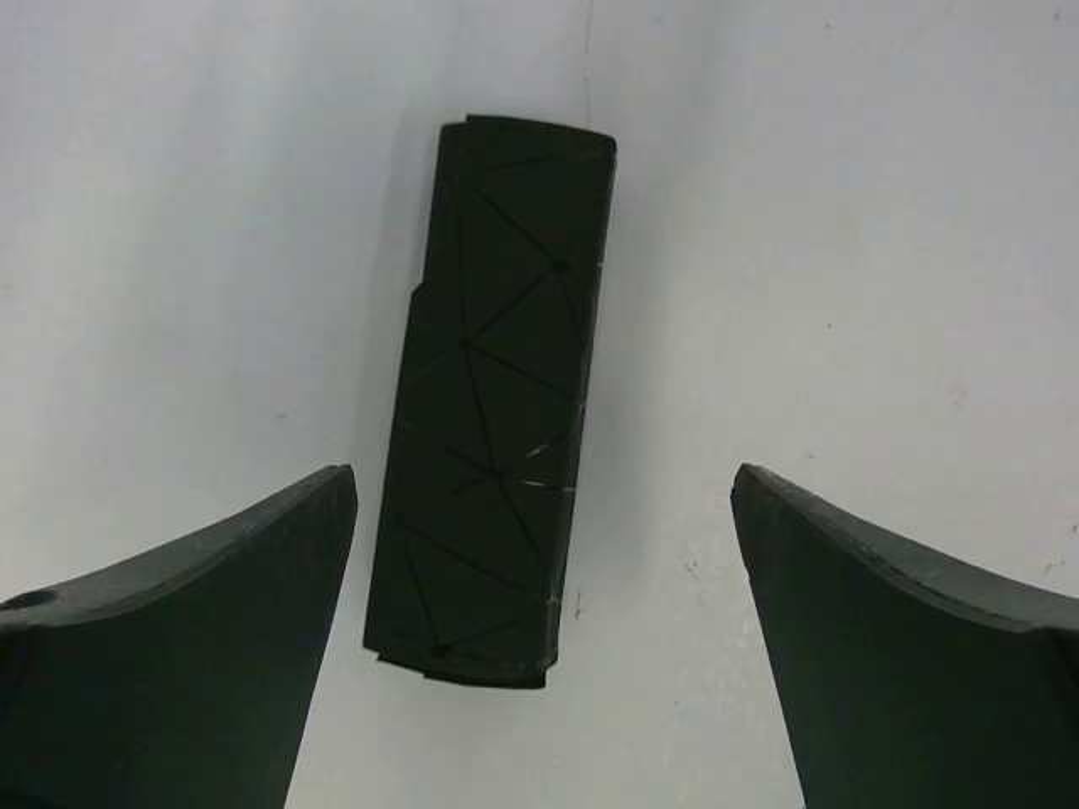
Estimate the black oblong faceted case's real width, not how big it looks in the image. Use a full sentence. The real-world width of the black oblong faceted case is close to 5.4cm.
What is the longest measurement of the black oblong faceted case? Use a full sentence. The true length of the black oblong faceted case, not its pixel size, is 16.3cm.
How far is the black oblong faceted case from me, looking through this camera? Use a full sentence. The camera is separated from the black oblong faceted case by 18.8cm.
